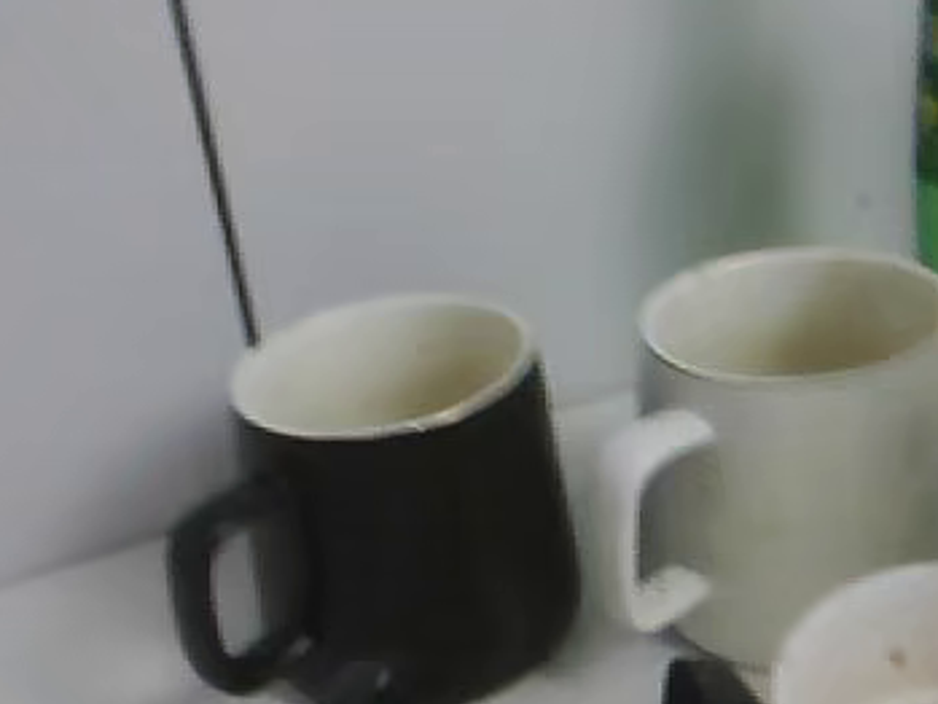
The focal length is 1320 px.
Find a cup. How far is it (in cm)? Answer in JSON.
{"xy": [399, 501], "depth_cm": 32.3}
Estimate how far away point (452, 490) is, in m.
0.326
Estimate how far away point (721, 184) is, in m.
0.491
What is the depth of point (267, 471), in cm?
33.0
